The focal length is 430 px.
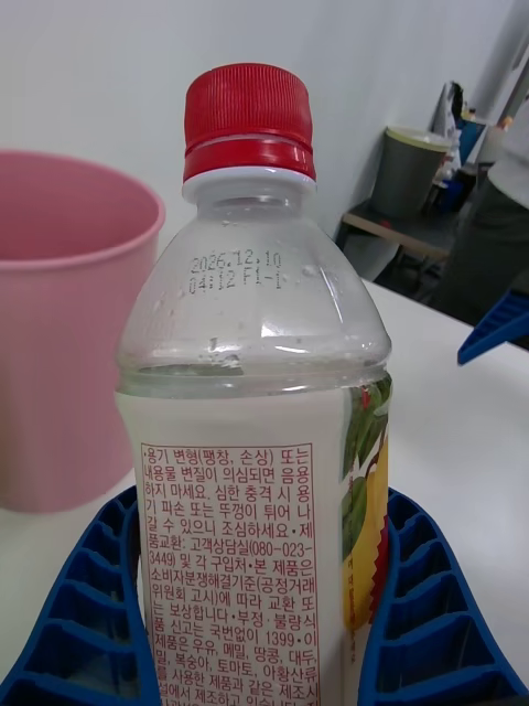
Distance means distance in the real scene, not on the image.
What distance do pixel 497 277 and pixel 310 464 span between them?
0.936m

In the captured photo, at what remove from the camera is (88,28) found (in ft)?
1.300

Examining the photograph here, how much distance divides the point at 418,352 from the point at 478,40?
1965 millimetres

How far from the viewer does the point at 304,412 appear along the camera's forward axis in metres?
0.086

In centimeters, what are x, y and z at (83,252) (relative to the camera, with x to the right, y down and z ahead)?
(-14.5, -8.3, 34.7)

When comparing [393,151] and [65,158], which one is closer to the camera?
[65,158]

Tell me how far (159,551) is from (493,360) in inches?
24.89

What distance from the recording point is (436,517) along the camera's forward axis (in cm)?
39.6

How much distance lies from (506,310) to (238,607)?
0.977 ft

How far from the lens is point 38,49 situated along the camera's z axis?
36.9 cm

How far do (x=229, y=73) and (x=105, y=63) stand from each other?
41.6 cm

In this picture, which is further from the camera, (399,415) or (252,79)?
(399,415)

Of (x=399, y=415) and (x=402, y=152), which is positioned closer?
(x=399, y=415)

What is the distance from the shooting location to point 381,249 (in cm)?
201.8

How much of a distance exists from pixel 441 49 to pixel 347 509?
177.7 centimetres

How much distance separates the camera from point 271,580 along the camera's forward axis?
91 millimetres

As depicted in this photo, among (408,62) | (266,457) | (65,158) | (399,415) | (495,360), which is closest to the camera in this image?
(266,457)

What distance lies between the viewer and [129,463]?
0.368 metres

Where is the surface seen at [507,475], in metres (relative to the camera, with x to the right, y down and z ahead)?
(0.256, 0.126, 0.450)

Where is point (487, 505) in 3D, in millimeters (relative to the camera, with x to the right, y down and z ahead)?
(217, 146, 416)

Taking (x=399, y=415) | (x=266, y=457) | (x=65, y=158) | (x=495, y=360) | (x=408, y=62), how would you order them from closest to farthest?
(x=266, y=457), (x=65, y=158), (x=399, y=415), (x=495, y=360), (x=408, y=62)

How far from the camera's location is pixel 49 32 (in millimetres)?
369

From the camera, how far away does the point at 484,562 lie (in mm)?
369
